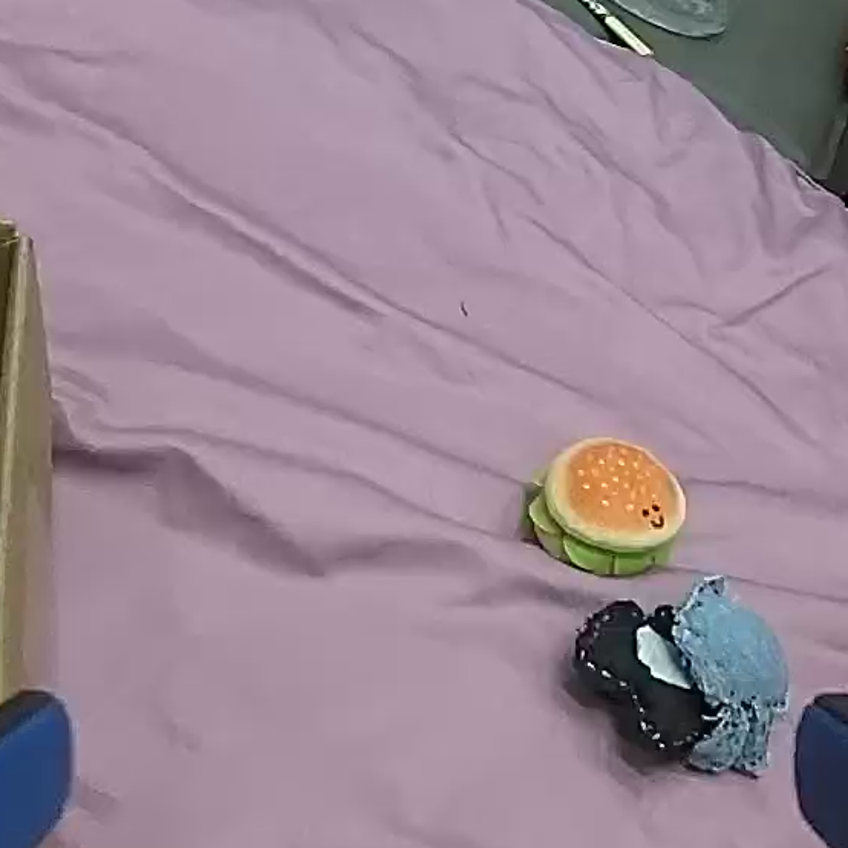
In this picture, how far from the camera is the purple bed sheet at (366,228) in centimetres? 48 centimetres.
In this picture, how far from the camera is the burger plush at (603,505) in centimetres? 39 centimetres.
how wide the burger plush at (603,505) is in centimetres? 5 centimetres.
